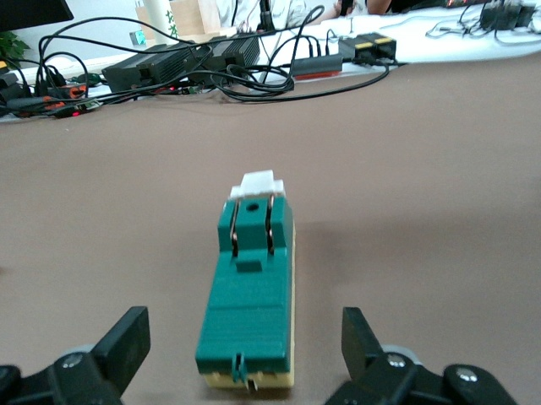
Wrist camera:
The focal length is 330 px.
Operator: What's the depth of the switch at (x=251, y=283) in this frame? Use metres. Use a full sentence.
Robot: The switch at (x=251, y=283) sits 0.179 m from the camera.
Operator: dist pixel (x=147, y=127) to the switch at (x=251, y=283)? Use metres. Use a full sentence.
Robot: A straight line from pixel (x=147, y=127) to the switch at (x=251, y=283) would be 0.404 m long.
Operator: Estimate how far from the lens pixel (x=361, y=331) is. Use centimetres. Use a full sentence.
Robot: From where the picture was taken, pixel (x=361, y=331) is about 12.6 cm away.
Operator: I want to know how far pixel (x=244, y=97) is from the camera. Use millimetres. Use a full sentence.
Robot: The camera sees pixel (x=244, y=97) at a depth of 523 mm.
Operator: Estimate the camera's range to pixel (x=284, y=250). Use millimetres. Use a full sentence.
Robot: From where the picture was taken, pixel (x=284, y=250) is about 195 mm away.
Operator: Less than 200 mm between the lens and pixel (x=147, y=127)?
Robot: no
